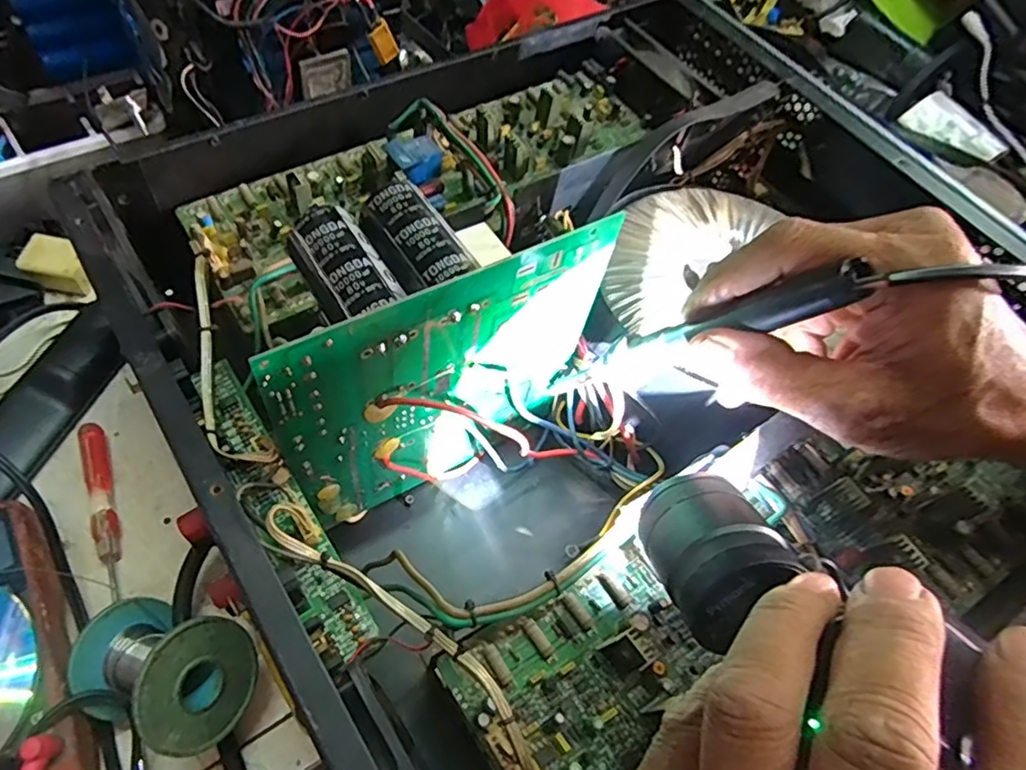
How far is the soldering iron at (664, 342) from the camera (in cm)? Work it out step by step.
Edges: (552, 388), (872, 271)
Physical size across the line of sight ≈ 15.8 cm
Size in the image = √((872 - 552)² + (388 - 271)²) = 341 px
Focal length ≈ 600 px
Depth = focal length · physical size / size in the image = 600 · 15.8 / 341 = 27.8 cm
